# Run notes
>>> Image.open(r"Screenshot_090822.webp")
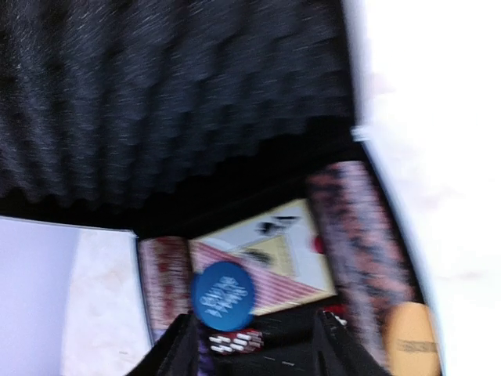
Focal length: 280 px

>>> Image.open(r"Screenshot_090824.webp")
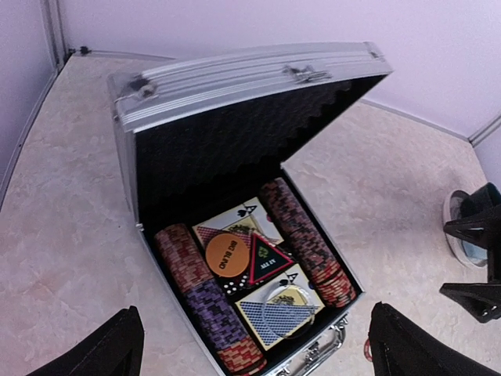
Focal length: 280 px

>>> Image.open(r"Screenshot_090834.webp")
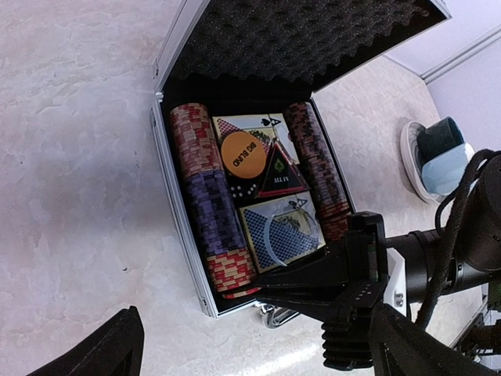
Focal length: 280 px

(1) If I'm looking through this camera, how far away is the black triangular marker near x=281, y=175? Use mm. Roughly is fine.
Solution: 287 mm
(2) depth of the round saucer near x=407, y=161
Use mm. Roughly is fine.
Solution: 454 mm
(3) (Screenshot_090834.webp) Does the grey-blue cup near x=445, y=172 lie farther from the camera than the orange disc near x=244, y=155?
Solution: yes
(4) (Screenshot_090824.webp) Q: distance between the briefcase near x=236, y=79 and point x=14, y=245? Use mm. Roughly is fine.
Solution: 333 mm
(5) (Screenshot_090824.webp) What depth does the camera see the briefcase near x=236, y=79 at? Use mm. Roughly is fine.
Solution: 125 mm
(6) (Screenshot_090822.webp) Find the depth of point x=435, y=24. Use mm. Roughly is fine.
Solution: 198 mm
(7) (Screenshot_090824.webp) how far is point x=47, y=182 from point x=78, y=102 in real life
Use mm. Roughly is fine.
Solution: 145 mm
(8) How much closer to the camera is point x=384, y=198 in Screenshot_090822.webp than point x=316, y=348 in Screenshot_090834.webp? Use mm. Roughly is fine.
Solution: 127 mm
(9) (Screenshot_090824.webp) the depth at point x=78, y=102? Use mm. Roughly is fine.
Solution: 366 mm
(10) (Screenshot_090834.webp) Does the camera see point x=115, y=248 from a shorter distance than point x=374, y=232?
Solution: no
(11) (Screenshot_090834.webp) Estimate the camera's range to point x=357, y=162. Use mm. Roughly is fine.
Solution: 401 mm
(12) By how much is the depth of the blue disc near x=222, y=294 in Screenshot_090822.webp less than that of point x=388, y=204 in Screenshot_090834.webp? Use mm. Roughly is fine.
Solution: 235 mm
